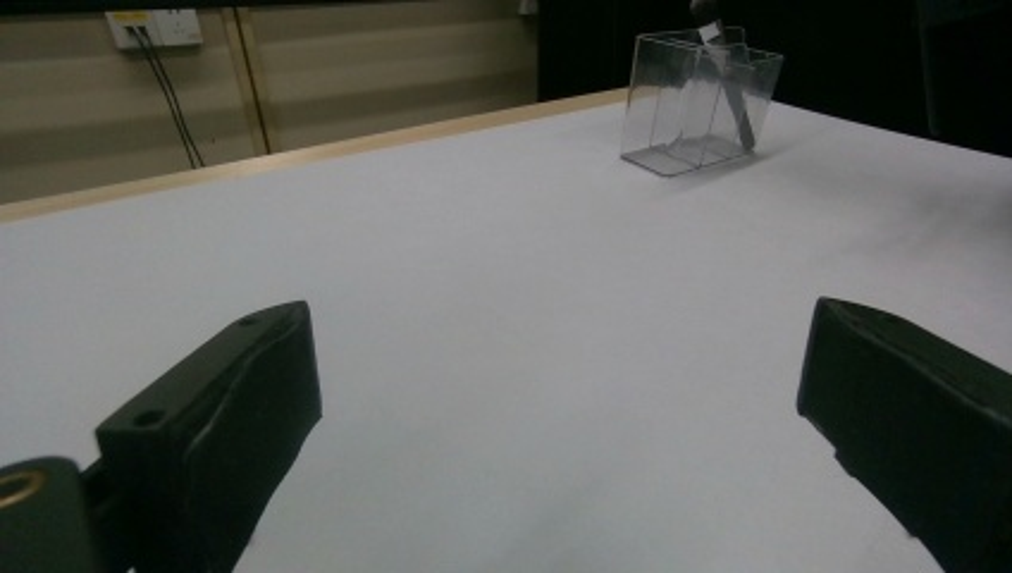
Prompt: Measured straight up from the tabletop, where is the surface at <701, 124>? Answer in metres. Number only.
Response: 0.041

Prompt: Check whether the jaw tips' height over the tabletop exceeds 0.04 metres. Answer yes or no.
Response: Yes.

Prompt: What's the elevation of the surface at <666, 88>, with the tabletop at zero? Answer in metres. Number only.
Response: 0.067

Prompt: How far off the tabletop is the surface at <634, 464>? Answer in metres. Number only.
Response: 0.000

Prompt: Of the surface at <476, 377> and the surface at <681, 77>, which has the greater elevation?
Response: surface at <681, 77>

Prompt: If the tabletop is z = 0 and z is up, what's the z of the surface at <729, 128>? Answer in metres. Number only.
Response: 0.031

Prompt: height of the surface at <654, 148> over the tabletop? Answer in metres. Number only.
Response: 0.019

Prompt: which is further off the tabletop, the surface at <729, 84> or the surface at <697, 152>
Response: surface at <729, 84>

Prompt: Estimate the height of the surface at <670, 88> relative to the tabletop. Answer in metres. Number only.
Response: 0.067

